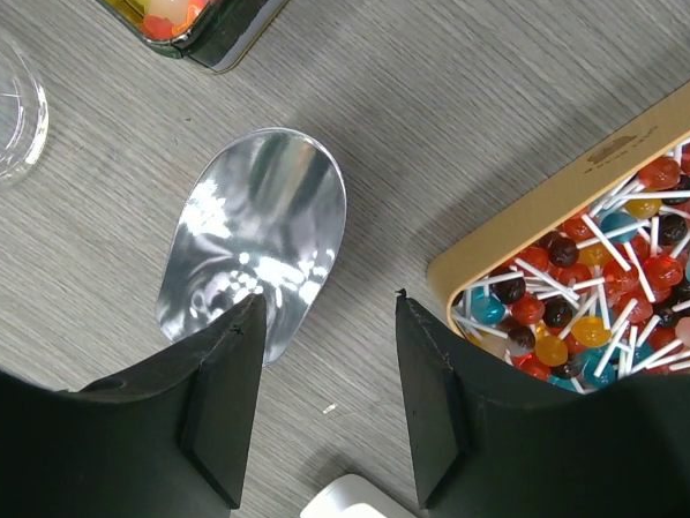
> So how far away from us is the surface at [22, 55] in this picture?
Around 19.8 cm.
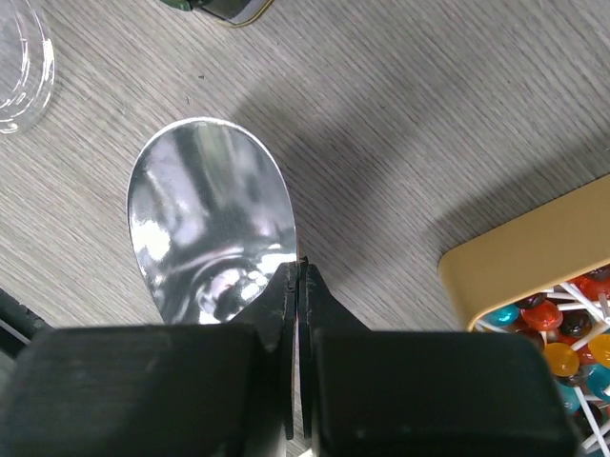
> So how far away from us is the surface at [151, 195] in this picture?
Around 12.8 cm.
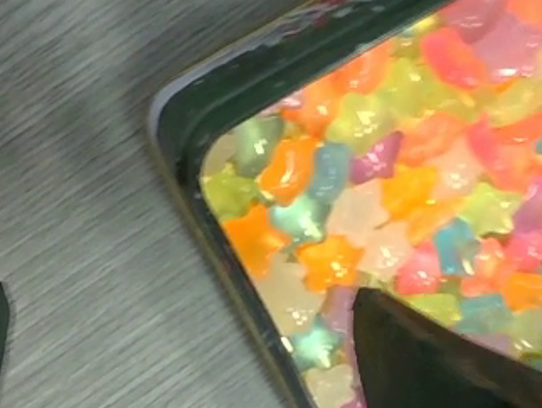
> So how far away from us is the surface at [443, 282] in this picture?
Around 23.2 cm.
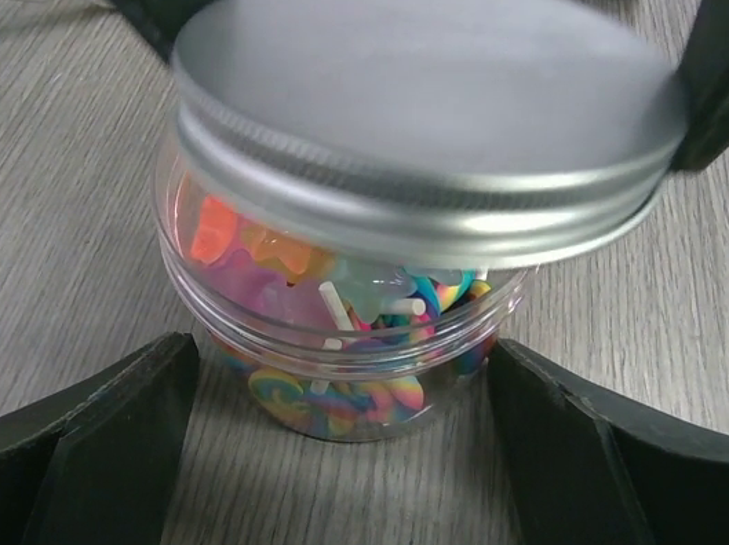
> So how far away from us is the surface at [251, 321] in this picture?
Around 10.2 cm.
